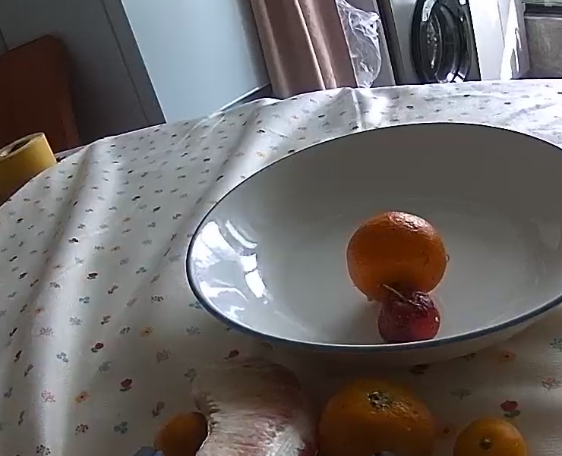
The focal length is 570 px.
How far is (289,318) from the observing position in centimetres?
26.4

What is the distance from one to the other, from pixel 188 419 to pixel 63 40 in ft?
3.874

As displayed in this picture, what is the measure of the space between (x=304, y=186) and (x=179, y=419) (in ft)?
0.583

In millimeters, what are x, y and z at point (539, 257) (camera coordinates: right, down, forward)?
(122, 10, 249)

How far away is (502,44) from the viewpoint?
2330mm

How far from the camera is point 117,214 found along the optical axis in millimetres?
452

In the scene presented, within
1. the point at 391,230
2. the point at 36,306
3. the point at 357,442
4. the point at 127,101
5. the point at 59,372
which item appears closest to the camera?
the point at 357,442

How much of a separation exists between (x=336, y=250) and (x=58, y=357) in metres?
0.163

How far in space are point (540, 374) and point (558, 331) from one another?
0.090 ft

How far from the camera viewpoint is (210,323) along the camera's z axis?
0.288 m

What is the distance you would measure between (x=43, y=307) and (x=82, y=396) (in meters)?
0.082

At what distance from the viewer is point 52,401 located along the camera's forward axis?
0.841ft

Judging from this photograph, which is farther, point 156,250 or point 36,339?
point 156,250

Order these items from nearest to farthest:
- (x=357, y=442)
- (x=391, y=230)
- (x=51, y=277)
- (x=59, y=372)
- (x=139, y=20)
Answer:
(x=357, y=442) < (x=391, y=230) < (x=59, y=372) < (x=51, y=277) < (x=139, y=20)

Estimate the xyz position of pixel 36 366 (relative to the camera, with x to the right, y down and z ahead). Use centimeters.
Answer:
(-13.1, 7.0, 27.6)

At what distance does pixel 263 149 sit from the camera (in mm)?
478

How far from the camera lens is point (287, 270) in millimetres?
299

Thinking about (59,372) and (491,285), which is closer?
(491,285)

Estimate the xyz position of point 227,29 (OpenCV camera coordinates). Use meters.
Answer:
(-0.117, -0.456, 1.232)

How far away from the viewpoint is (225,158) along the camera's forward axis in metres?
0.496

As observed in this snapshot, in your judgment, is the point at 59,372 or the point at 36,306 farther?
the point at 36,306

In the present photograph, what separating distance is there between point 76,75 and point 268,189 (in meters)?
1.028

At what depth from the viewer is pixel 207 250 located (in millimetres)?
287
